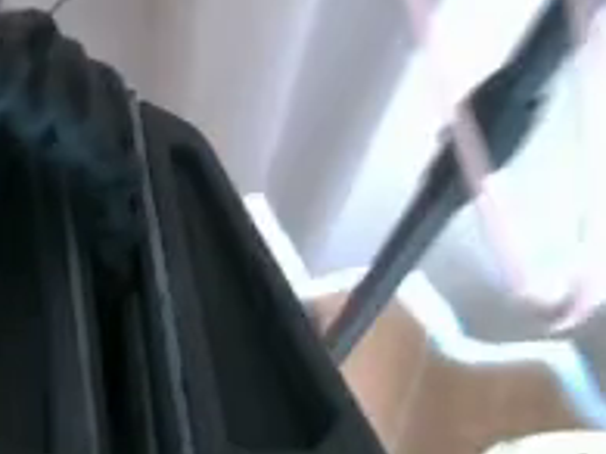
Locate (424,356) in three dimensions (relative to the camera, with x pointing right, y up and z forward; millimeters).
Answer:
(139, -160, 1359)

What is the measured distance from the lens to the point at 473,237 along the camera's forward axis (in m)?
1.174

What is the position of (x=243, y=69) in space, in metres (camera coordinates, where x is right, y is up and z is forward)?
(-0.061, 0.155, 1.018)

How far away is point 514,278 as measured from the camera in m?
1.186

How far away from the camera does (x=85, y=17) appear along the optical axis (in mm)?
1002

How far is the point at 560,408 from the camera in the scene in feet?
4.465

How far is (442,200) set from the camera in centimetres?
55.8

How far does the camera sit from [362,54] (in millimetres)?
920

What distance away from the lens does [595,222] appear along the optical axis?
102.4 centimetres

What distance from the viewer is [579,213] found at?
3.386 feet

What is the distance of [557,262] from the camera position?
1118mm
